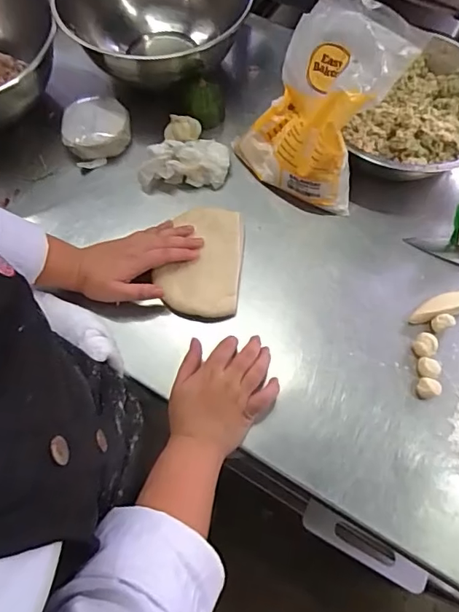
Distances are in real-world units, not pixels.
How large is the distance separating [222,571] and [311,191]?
0.421 metres

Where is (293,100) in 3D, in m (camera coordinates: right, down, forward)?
(0.083, -0.263, 0.620)

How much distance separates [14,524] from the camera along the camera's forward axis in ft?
0.742

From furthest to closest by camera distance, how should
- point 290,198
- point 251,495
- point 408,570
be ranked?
1. point 251,495
2. point 408,570
3. point 290,198

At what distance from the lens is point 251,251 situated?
63.1 centimetres

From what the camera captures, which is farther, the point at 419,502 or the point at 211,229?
the point at 211,229

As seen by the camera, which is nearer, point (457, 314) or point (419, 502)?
point (419, 502)

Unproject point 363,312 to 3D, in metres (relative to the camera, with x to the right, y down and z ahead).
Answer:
(0.160, 0.007, 0.597)

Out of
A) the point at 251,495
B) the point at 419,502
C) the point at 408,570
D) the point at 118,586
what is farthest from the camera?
the point at 251,495

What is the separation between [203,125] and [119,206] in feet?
0.547

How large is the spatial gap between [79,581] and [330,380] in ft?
1.043

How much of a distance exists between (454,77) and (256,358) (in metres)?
0.485

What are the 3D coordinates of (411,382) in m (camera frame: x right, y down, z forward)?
(0.202, 0.084, 0.565)

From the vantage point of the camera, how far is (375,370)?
570 mm

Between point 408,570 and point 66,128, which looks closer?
point 66,128

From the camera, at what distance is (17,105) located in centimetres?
67.2

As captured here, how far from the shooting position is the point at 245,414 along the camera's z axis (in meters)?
0.533

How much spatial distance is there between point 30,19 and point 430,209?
0.636m

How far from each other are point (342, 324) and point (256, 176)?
0.232 m

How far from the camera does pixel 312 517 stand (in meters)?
0.824

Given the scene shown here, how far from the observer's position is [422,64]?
68.5 centimetres

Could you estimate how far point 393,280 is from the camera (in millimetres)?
612

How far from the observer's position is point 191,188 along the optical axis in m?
0.666
